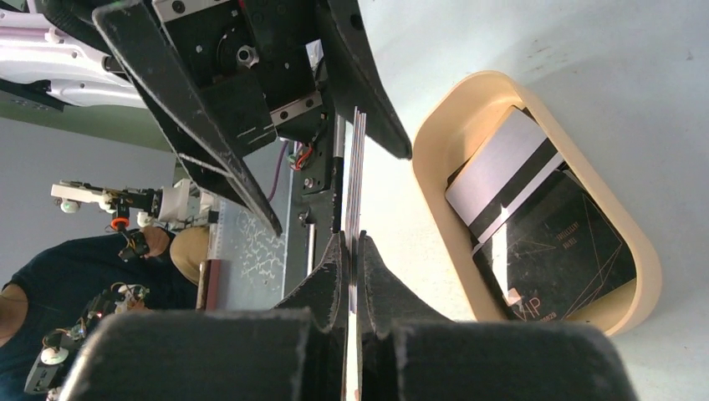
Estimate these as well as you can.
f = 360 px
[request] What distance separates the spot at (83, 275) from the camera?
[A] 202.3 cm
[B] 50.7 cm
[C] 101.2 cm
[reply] C
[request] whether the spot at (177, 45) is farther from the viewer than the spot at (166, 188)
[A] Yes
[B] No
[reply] B
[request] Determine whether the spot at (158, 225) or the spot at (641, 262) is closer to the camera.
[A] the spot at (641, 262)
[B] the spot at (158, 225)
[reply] A
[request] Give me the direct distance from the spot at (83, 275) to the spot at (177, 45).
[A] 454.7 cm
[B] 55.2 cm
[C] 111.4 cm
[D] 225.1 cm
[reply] C
